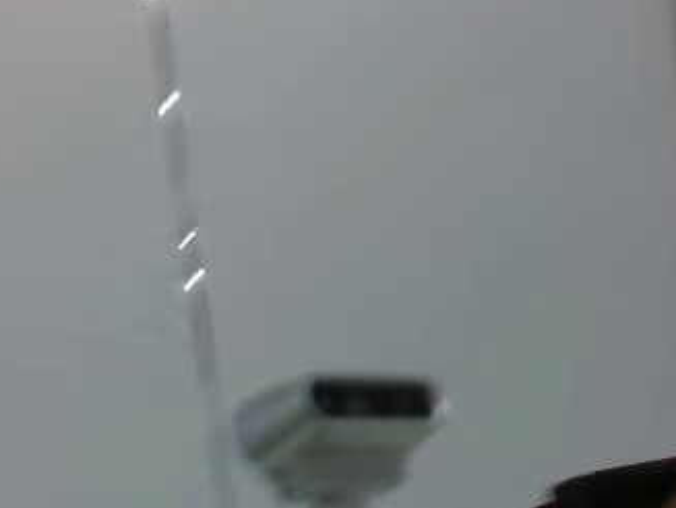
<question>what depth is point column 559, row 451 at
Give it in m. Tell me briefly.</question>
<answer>Point column 559, row 451 is at a depth of 0.857 m.</answer>
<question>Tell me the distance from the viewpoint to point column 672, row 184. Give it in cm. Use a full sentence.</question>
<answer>The distance from the camera to point column 672, row 184 is 91.0 cm.</answer>
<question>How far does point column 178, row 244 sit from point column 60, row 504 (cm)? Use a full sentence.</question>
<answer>The direct distance between point column 60, row 504 and point column 178, row 244 works out to 18.6 cm.</answer>
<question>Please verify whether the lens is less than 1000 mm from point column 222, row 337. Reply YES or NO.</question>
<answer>YES</answer>
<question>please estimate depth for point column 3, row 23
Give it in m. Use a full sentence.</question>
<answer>Point column 3, row 23 appears at a camera distance of 0.841 m.</answer>
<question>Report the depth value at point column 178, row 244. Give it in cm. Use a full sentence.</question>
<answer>The z-distance from the camera to point column 178, row 244 is 83.7 cm.</answer>
